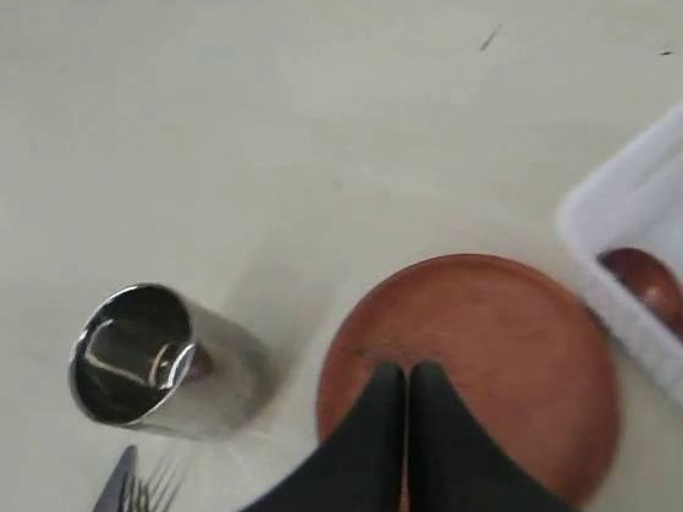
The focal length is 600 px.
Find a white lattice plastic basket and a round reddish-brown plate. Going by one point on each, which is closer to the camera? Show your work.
White lattice plastic basket: at (648, 158), depth ~ 28.2 cm
Round reddish-brown plate: at (489, 354), depth ~ 31.3 cm
Depths: 28.2 < 31.3
Closer: white lattice plastic basket
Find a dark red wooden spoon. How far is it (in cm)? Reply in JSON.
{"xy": [650, 284], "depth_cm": 29.0}
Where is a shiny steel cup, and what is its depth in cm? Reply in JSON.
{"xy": [160, 359], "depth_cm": 33.4}
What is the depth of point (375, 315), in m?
0.33
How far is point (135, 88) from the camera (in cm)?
46.4
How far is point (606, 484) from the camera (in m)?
0.28
